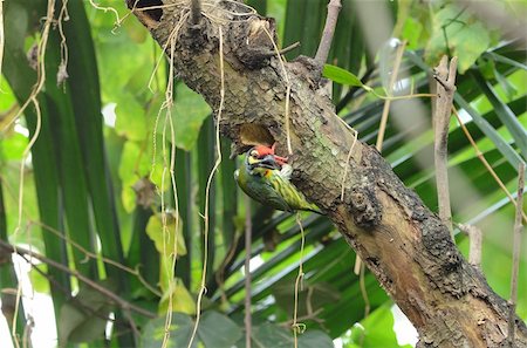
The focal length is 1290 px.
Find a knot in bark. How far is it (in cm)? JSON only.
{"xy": [364, 206], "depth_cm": 167.4}
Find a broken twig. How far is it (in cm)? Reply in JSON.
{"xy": [443, 131], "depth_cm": 178.5}
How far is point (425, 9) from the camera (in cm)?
255.4
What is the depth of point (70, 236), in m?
2.626
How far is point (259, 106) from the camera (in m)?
1.695
